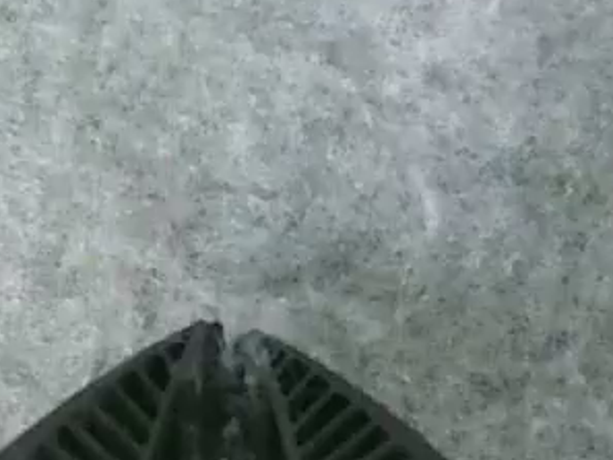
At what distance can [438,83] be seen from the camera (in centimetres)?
14.0

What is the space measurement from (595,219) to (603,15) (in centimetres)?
3.1

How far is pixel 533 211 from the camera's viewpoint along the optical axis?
136mm

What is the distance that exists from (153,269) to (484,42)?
0.060m

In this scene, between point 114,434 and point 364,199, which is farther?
point 364,199

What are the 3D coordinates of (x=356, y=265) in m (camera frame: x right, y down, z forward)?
(0.007, 0.005, 0.137)

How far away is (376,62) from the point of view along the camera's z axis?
0.461ft

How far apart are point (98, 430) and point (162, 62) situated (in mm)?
60

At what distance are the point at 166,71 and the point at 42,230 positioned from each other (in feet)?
0.101

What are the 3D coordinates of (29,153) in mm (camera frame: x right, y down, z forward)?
(-43, -12, 142)

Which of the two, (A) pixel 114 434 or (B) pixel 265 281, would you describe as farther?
(B) pixel 265 281

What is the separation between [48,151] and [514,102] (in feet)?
0.234

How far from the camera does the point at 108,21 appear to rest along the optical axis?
144 millimetres

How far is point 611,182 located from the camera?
0.447 ft

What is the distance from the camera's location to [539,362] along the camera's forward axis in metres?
0.134

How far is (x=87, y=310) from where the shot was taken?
0.140m

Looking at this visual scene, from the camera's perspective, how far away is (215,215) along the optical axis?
0.458 feet

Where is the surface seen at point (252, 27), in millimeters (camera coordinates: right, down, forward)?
(-8, -31, 142)

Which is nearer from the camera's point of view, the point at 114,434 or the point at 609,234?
the point at 114,434

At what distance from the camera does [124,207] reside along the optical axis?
0.462ft

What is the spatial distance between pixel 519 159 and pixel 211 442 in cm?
6.0
